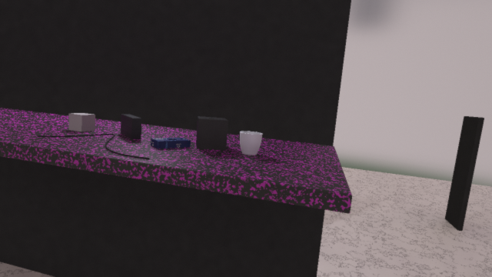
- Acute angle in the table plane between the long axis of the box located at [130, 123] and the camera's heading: 37°
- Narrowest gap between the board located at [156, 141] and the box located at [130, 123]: 8.7 centimetres
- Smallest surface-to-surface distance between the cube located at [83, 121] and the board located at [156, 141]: 25.0 centimetres
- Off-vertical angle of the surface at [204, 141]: 0°
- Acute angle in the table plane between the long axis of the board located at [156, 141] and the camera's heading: 50°
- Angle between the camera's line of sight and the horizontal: 8°
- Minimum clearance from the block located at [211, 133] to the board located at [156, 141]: 1.5 centimetres
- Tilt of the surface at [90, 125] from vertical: 0°
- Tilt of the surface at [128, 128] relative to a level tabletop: 90°
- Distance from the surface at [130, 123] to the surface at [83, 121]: 15.3 centimetres
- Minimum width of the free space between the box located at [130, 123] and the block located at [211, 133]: 14.0 centimetres
